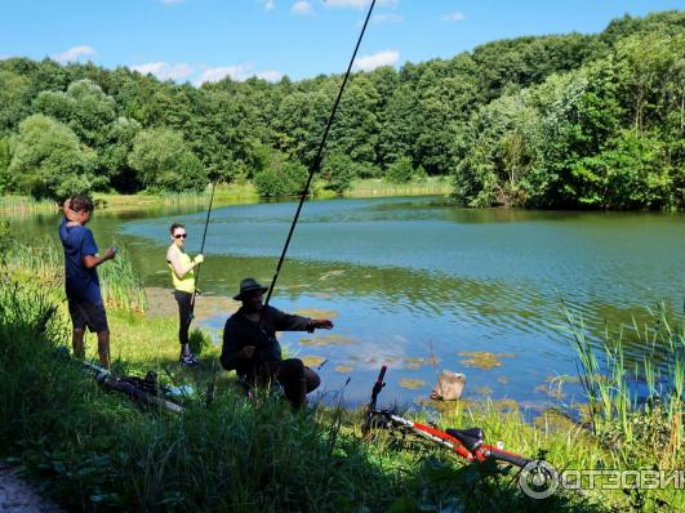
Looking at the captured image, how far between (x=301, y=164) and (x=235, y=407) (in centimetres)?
7523

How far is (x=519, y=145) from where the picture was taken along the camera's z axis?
129 ft

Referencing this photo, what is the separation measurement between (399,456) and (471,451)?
49 centimetres

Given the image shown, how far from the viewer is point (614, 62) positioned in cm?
3456

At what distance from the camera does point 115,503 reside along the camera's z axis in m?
2.76

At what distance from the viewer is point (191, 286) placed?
8.07 m

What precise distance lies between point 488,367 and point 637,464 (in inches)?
157

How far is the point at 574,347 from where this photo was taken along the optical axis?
9.84 m

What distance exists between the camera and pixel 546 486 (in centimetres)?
330

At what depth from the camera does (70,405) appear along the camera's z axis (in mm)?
3715

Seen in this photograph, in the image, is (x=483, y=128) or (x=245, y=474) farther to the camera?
(x=483, y=128)

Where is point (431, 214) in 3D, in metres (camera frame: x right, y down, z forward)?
(5.30, -2.50, 37.32)

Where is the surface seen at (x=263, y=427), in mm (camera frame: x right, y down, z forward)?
(-392, 851, 3096)

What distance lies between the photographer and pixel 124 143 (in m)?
62.4

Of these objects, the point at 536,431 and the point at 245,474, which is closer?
the point at 245,474

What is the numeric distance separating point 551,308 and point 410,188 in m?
58.6

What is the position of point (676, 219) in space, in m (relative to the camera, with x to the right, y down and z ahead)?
(15.08, -1.66, 28.59)

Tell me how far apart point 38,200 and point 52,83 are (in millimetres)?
33588

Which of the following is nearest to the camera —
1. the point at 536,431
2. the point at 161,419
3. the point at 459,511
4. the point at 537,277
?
the point at 459,511

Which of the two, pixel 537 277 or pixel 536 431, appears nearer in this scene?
pixel 536 431

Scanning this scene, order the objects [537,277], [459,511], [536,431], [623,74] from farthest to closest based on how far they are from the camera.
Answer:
[623,74], [537,277], [536,431], [459,511]

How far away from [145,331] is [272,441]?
24.0 ft

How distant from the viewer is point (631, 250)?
19.4 meters
